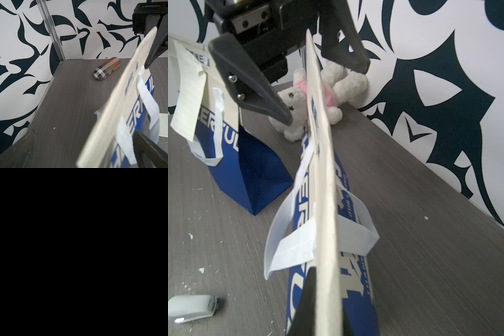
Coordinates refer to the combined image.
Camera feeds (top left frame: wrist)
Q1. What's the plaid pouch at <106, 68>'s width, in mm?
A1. 60 mm

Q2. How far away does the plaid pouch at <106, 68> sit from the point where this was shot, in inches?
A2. 18.8 in

